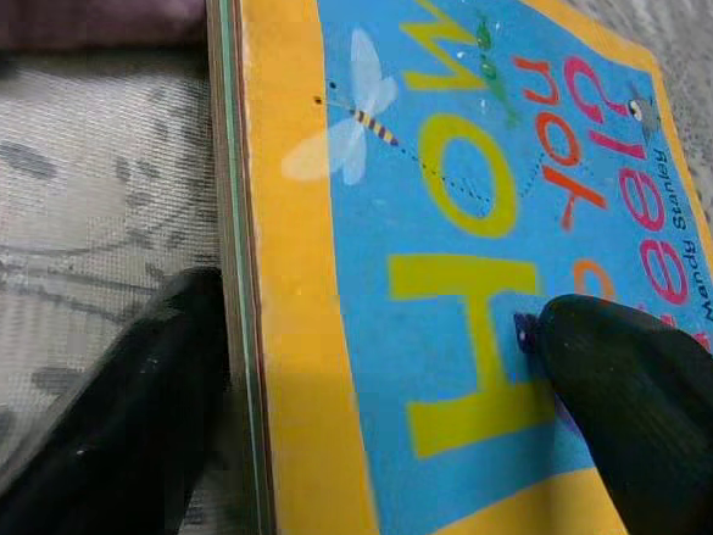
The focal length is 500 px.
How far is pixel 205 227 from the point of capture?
0.333 feet

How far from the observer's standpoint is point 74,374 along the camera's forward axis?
8.2 cm

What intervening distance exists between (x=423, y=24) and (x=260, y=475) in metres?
0.103

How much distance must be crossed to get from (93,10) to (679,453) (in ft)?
0.374

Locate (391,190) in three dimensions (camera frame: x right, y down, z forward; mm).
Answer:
(7, -15, 95)

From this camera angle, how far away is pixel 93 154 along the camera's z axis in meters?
0.095

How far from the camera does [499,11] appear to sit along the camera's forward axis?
0.466ft

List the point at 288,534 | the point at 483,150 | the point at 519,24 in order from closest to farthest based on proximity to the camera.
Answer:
the point at 288,534 < the point at 483,150 < the point at 519,24

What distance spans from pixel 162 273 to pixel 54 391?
0.088ft

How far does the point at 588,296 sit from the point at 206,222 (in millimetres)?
78

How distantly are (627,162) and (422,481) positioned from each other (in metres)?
0.137

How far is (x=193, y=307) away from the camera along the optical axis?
0.080 meters

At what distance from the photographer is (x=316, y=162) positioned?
3.35 inches

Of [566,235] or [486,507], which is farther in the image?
[566,235]

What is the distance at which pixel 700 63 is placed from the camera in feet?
1.008

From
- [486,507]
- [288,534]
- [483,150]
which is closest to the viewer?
[288,534]

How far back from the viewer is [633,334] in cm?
7.3

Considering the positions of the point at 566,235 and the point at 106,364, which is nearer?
the point at 106,364

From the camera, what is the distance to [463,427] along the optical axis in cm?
8.9

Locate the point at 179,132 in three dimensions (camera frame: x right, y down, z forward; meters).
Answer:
(-0.038, -0.029, 0.105)

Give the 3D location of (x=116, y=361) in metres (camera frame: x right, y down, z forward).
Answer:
(-0.033, 0.013, 0.068)

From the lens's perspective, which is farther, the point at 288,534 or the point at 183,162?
the point at 183,162
